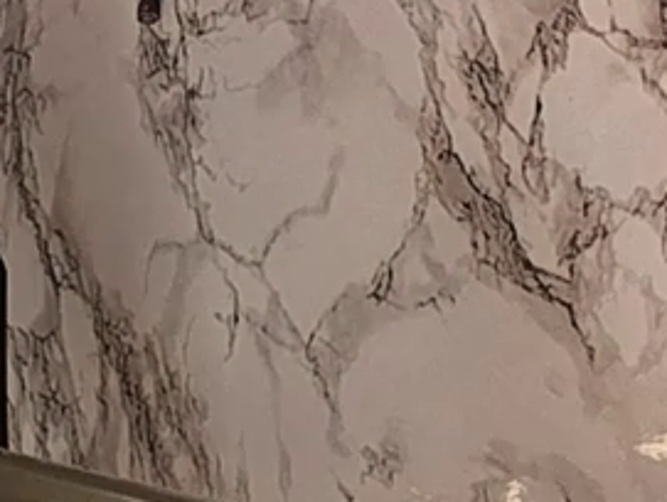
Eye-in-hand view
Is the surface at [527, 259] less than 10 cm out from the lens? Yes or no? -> No.
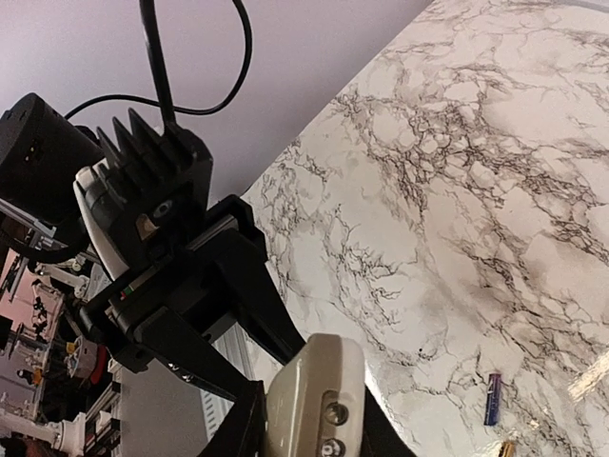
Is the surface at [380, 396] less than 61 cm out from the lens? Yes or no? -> Yes.
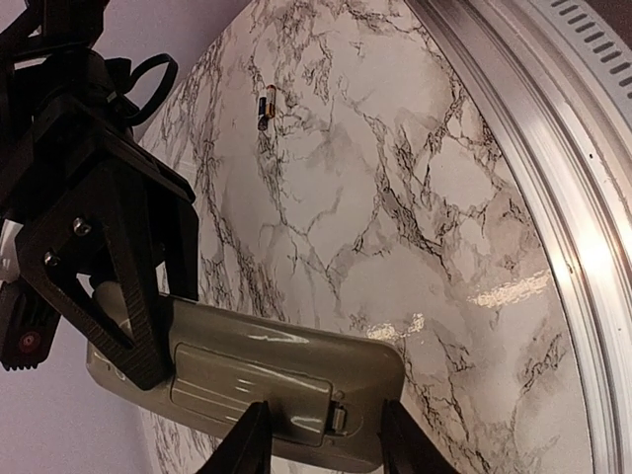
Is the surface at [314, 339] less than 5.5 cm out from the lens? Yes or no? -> No.
